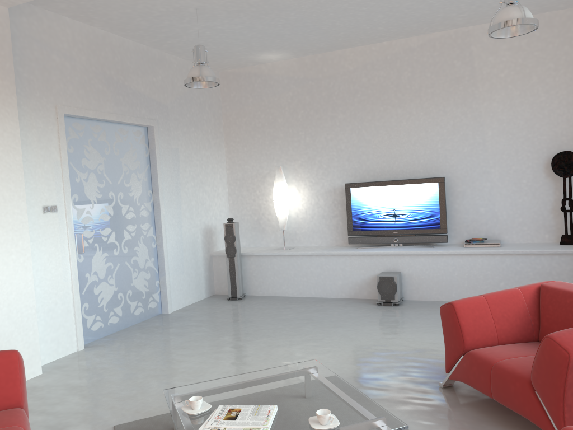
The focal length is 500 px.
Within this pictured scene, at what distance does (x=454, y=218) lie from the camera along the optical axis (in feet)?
22.1

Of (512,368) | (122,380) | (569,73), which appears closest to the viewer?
(512,368)

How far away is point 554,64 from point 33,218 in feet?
20.3

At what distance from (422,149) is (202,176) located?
10.5 ft

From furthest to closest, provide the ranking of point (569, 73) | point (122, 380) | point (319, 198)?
point (319, 198)
point (569, 73)
point (122, 380)

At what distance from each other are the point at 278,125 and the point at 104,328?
3868mm

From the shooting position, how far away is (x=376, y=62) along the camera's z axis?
275 inches

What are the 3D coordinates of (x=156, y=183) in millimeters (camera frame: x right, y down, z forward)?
(-1702, -414, 6491)

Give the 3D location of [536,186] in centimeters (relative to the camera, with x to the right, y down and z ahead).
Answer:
(318, -36, 629)

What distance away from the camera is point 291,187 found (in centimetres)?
766

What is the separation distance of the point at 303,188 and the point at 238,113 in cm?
163

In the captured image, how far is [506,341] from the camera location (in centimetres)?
344

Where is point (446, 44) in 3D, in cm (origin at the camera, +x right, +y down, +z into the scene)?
(213, -227, 660)

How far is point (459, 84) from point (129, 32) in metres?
4.22

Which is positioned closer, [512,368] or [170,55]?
[512,368]

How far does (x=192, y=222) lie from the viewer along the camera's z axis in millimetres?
7177

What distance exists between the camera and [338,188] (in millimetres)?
7351

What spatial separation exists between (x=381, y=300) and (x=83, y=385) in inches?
142

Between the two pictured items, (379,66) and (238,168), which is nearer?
(379,66)

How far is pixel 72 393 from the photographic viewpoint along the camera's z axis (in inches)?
159

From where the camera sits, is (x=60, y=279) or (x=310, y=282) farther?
(x=310, y=282)

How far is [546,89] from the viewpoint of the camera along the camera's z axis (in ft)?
20.2

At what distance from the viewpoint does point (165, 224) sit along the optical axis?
259 inches
